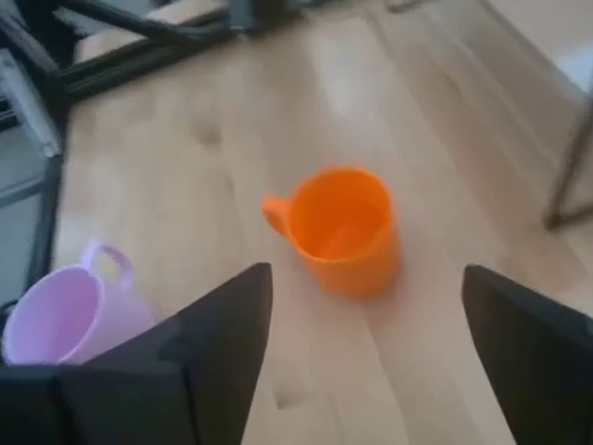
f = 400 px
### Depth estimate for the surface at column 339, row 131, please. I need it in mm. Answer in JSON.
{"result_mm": 467}

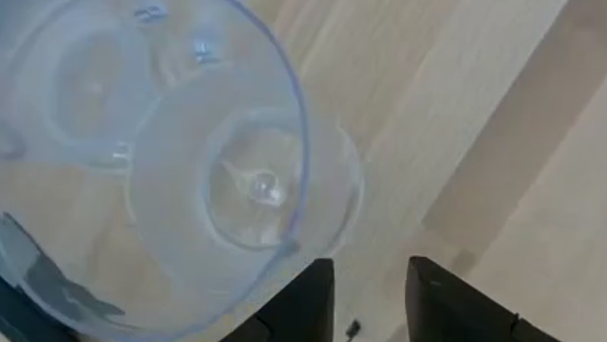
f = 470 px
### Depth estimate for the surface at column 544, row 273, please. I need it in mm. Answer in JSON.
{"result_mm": 279}

